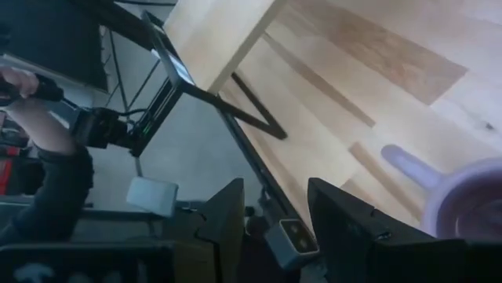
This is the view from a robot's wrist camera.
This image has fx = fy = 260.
1. sideways move needed to align with the mug?
[a] 0.113 metres right [b] 0.113 metres left
a
2. Tell me the distance from the camera to the handle at <410, 165>.
[a] 0.798 metres [b] 0.169 metres [c] 1.735 metres [d] 0.367 metres
b
3. Is the handle at <410, 165> left or right of the robot hand?
[a] right [b] left
a
4. If the hand keeps moving straight where it points, how far until the fingertips are level with the mug?
[a] 0.061 metres [b] 0.016 metres [c] 0.119 metres [d] 0.032 metres
d
